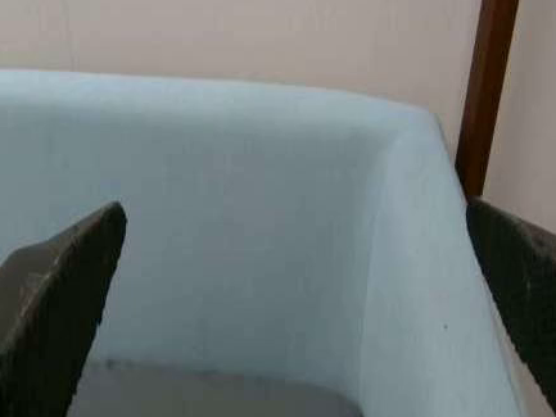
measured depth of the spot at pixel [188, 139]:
0.669 meters
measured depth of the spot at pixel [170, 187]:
0.683 meters
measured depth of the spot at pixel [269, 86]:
0.714 meters
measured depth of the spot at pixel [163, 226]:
0.695 meters
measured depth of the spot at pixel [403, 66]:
0.767 meters
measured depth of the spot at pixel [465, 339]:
0.426 meters
